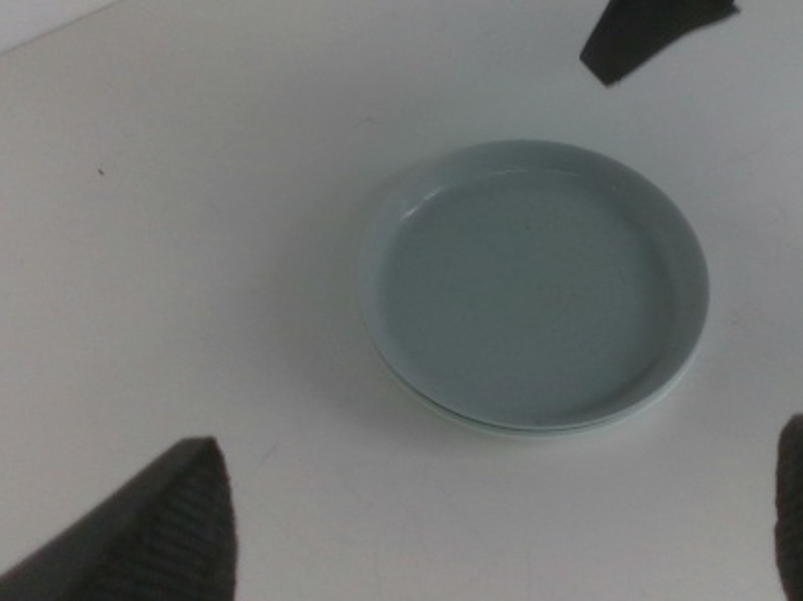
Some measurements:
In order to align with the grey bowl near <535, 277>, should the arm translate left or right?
Right
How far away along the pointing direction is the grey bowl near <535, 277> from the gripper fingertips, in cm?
Roughly 35.1 cm
